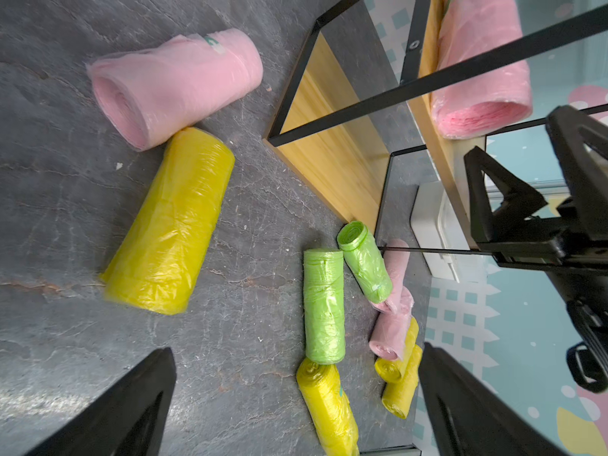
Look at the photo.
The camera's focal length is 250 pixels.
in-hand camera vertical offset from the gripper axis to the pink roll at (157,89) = Up 85 mm
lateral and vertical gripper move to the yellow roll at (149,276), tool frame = Left 97 mm; down 21 mm
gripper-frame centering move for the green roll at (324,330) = Right 39 mm; down 168 mm
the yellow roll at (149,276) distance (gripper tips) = 125 mm
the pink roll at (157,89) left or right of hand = Left
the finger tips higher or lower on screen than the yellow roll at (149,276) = Lower
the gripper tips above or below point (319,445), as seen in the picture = Above
